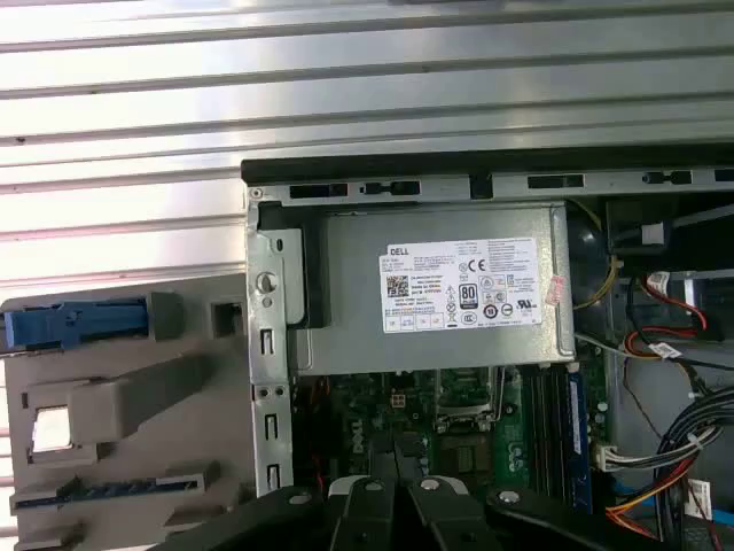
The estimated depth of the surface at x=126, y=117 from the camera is 38.2 centimeters.
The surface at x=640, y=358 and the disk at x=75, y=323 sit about 38.2 centimeters from each other.
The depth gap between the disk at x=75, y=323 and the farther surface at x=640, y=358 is 9.5 centimeters.
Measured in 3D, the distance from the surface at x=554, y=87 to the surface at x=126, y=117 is 36.7 centimeters.
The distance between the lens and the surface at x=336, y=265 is 21.9 centimeters.
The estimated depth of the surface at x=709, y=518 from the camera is 31.1 centimeters.
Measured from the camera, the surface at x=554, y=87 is 39.1 centimeters away.
